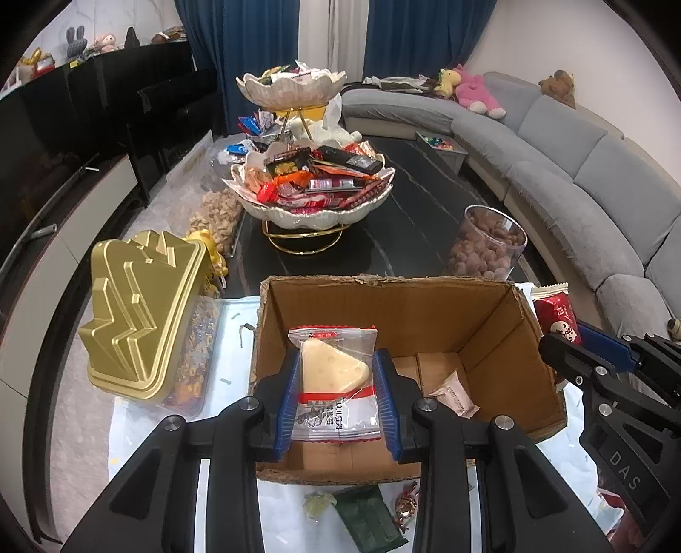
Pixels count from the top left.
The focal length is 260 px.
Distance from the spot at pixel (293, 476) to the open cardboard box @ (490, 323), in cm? My estimate is 24.1 centimeters.
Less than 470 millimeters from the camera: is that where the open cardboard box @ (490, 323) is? yes
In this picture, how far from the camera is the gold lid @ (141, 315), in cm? Somewhere near 19.6 centimeters.
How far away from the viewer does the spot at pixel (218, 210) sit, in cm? Close to 46.8 centimeters.
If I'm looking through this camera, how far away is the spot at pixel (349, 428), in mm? Around 98 millimeters.
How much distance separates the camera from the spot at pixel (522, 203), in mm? The spot at pixel (522, 203) sits about 925 millimeters away.
